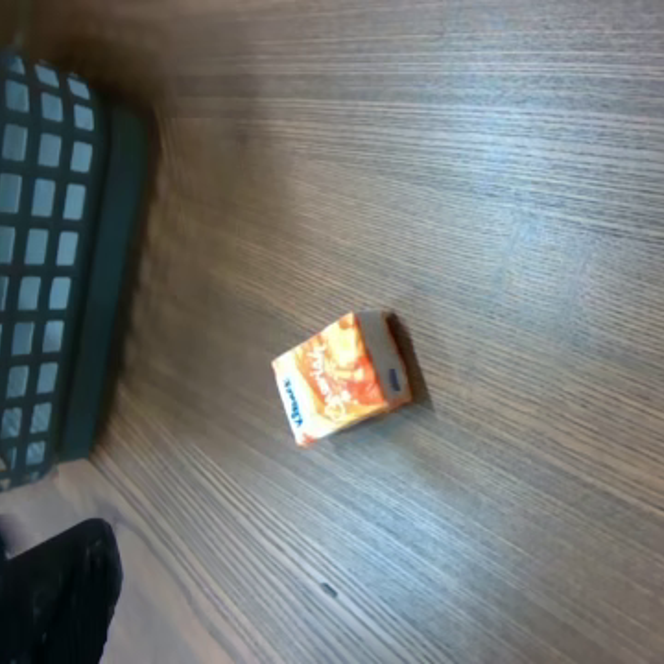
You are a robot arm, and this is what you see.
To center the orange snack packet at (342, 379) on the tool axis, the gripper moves 3 cm left and 8 cm down.
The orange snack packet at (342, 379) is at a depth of 30 cm.
